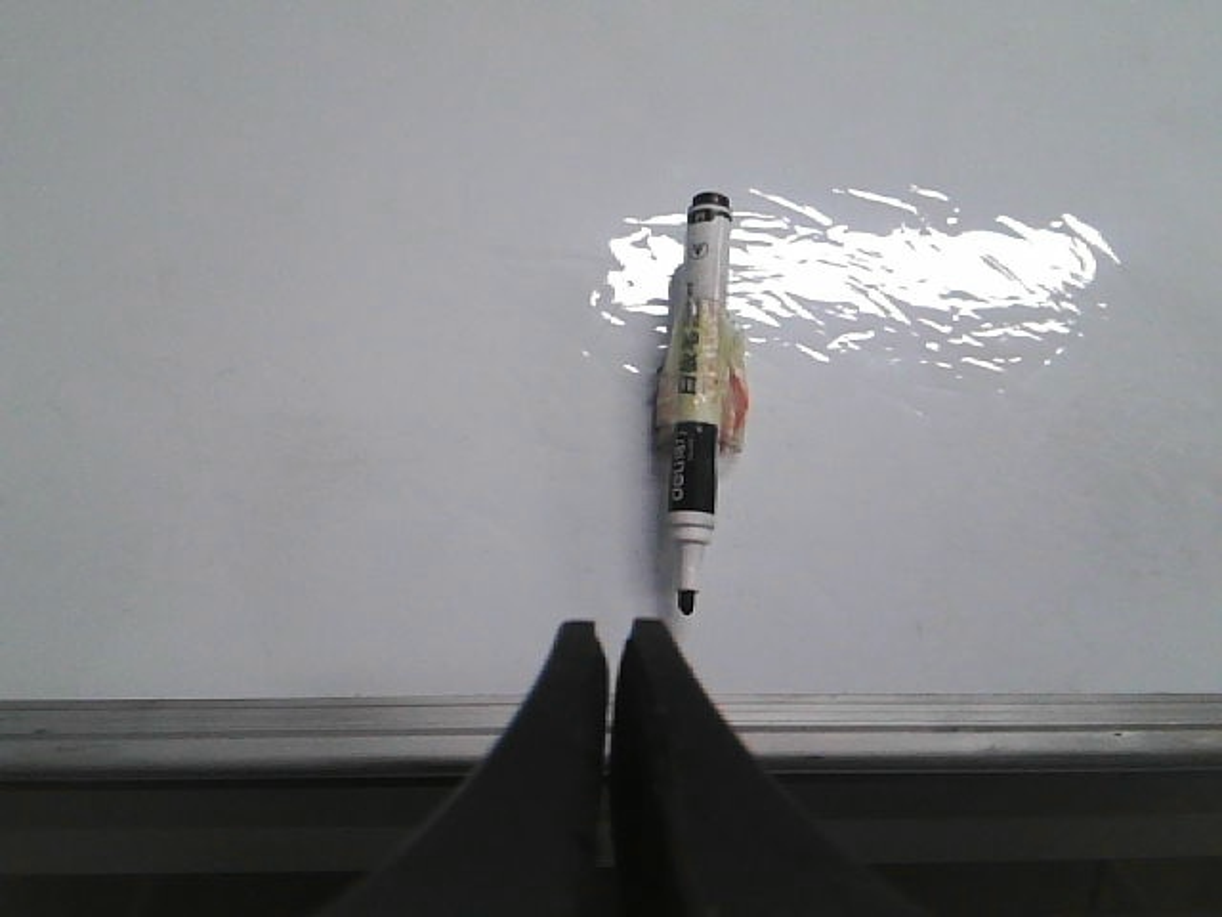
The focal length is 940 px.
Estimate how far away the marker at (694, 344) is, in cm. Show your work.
True size ≈ 13.6 cm
Opposite edges: (685, 614), (700, 194)
Apparent size = √((700 - 685)² + (614 - 194)²) = 420 px
Depth = focal length × true size / apparent size = 940 × 13.6 / 420 = 30.4 cm
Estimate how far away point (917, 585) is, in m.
0.301
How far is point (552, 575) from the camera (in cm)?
29.4
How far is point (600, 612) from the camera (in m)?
0.292
